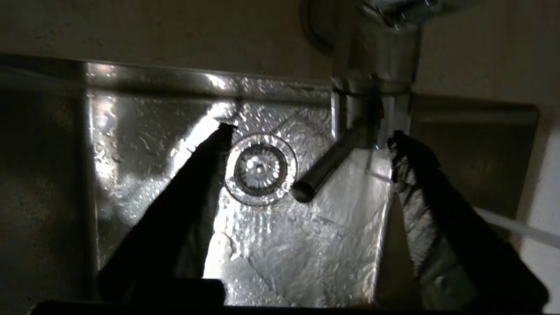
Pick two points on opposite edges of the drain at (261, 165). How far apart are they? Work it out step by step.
Real size ≈ 11.4 cm
Edges: (254, 205), (268, 134)
Apparent size = √((268 - 254)² + (205 - 134)²) = 72 px
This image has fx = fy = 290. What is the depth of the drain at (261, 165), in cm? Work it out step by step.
Distance = focal length · real size / apparent size = 290 · 11.4 / 72 = 45.9 cm
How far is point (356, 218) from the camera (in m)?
0.51
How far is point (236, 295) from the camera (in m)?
0.48
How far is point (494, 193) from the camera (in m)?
0.34
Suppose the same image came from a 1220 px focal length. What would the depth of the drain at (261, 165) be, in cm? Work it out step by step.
Distance = focal length · real size / apparent size = 1220 · 11.4 / 72 = 193.2 cm
